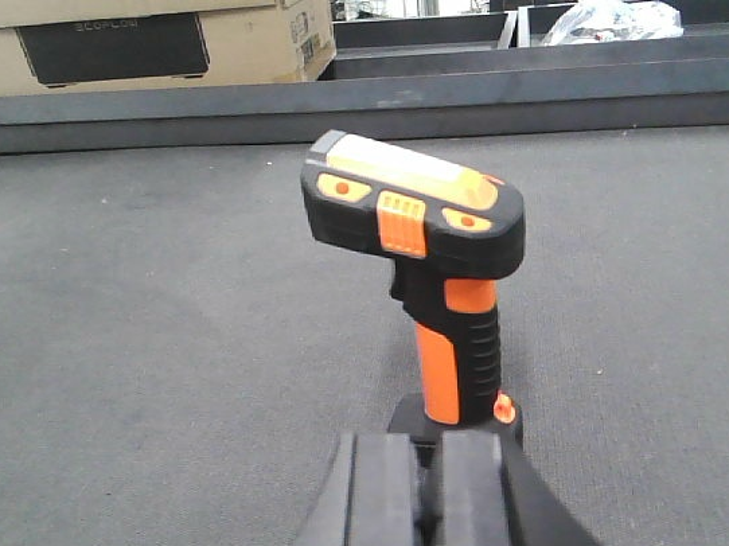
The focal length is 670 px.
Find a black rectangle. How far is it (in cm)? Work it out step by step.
Location: (158, 46)
Opposite edges: (28, 56), (203, 43)
Size in the image = sqrt((203 - 28)**2 + (56 - 43)**2) = 175 px
True size ~ 23.6 cm
Depth = focal length * true size / size in the image = 670 * 23.6 / 175 = 90.4 cm
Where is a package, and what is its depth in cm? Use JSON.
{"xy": [55, 46], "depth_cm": 86.5}
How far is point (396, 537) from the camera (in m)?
0.088
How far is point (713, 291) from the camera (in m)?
0.508
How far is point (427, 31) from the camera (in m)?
1.615
